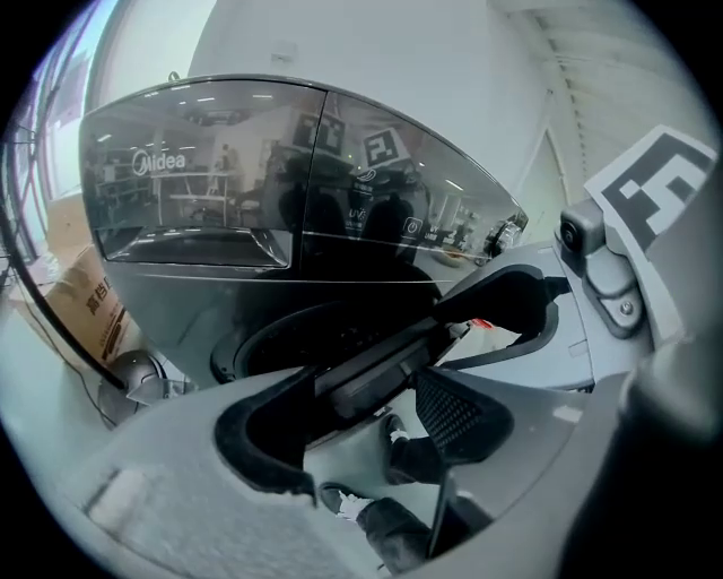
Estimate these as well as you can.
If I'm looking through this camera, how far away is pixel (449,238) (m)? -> 0.158 meters
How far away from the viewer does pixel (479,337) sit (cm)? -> 69.0 centimeters
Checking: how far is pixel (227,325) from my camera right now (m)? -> 0.145 meters
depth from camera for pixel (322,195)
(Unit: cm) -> 9.7 centimeters
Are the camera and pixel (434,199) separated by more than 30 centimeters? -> no
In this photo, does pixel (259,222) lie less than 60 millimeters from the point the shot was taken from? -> no
